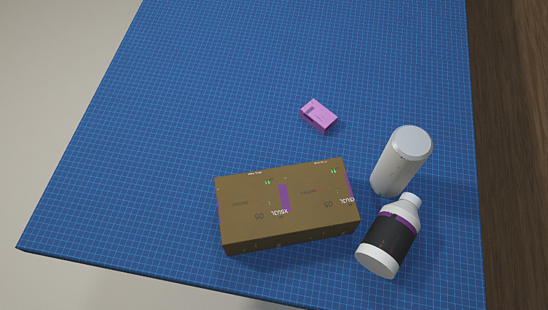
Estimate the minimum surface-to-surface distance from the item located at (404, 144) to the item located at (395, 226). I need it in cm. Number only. 0.5
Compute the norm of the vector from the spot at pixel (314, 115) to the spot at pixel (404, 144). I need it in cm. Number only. 19.2
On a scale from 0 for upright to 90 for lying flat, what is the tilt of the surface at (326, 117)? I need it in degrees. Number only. 90
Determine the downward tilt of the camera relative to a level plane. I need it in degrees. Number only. 62
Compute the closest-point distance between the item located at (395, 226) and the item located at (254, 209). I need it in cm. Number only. 1.5
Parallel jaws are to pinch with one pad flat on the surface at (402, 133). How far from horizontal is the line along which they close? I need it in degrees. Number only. 90
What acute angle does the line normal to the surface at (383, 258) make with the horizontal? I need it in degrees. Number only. 84
